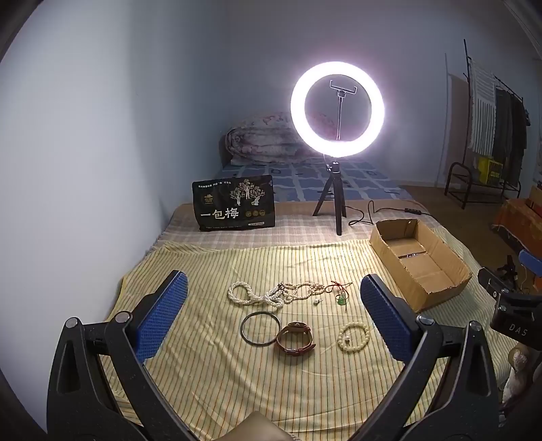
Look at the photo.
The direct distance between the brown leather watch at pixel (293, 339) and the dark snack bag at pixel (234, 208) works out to forty centimetres.
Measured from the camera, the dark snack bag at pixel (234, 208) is sixty centimetres away.
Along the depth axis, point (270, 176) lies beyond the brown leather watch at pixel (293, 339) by twenty-eight centimetres.
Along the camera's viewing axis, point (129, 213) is forty-five centimetres out.
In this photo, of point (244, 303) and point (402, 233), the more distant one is point (402, 233).
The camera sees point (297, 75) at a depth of one hundred forty centimetres.
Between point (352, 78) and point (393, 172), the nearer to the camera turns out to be point (352, 78).
